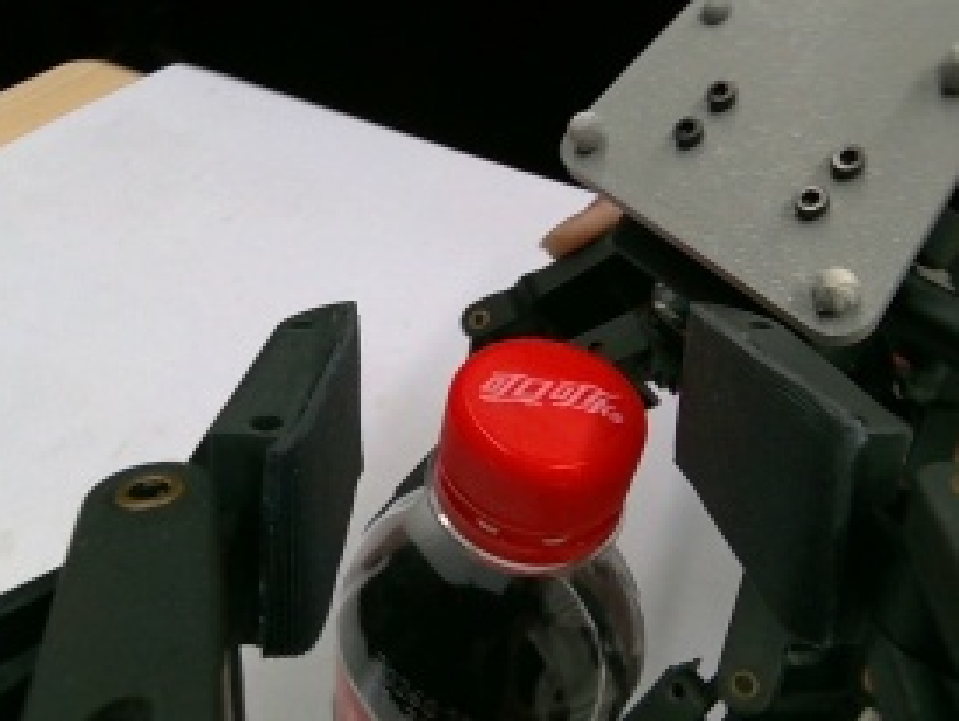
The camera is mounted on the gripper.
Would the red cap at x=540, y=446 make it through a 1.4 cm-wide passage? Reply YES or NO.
NO

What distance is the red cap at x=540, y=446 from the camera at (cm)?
The depth is 11.1 cm.

